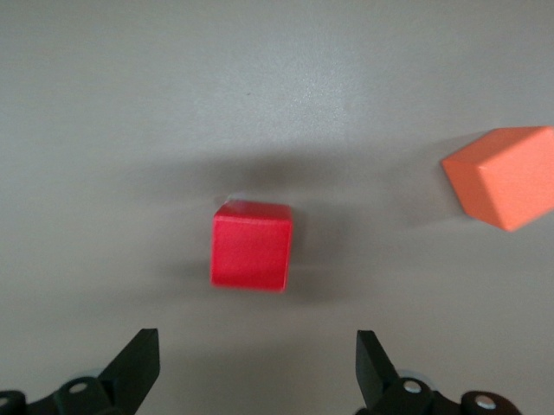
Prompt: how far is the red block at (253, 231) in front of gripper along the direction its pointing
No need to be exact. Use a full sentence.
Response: The forward offset of the red block at (253, 231) from the gripper's fingertips along the tool axis is 0.05 m.

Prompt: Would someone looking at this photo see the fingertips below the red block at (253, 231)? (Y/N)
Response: Y.

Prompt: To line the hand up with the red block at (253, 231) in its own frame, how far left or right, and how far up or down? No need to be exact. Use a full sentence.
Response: The sideways and vertical offset from the gripper's axis to the red block at (253, 231) is 0.01 m left and 0.05 m up.

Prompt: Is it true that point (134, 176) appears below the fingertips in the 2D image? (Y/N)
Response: N.

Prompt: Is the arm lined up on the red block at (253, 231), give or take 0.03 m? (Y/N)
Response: N

